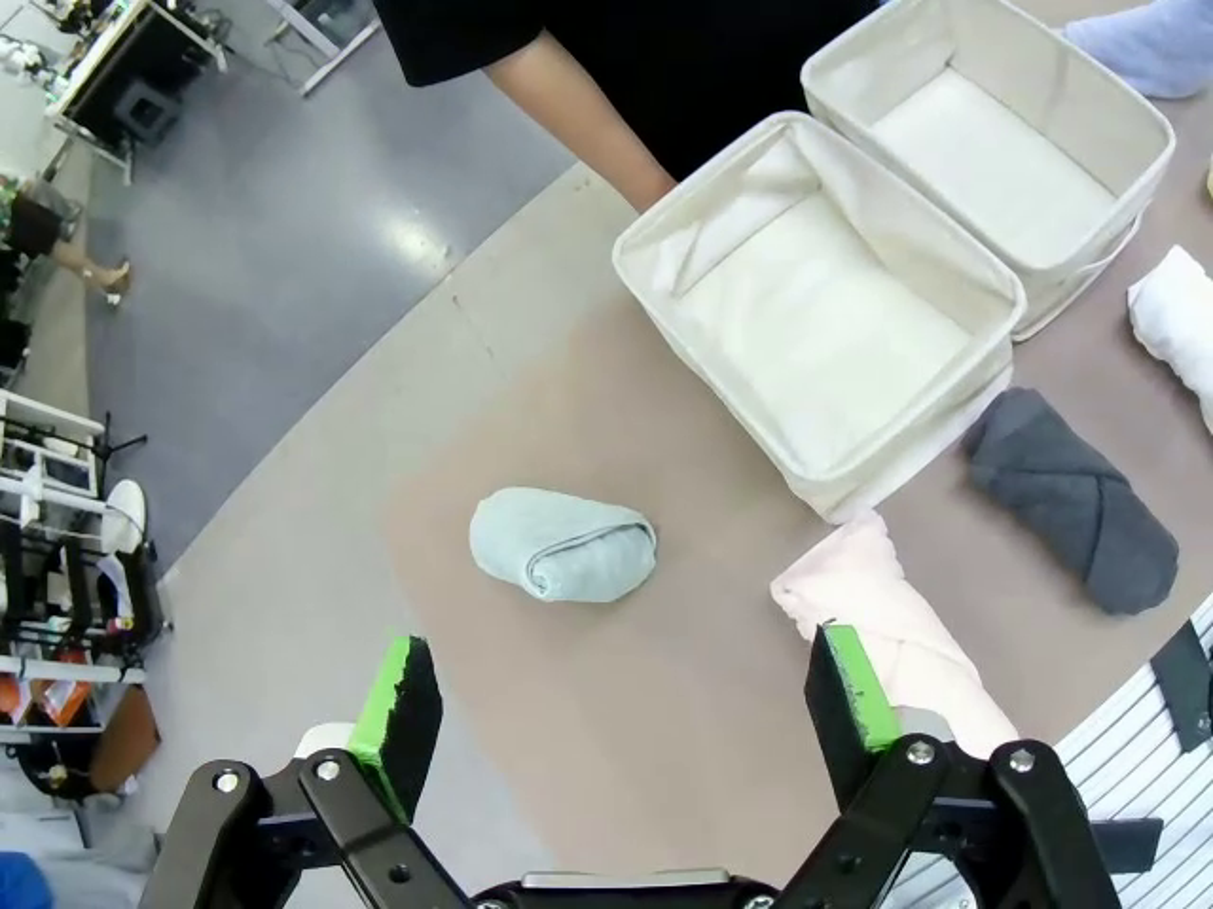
What's the real length of the green towel, longest dimension?
Answer:
18.0 cm.
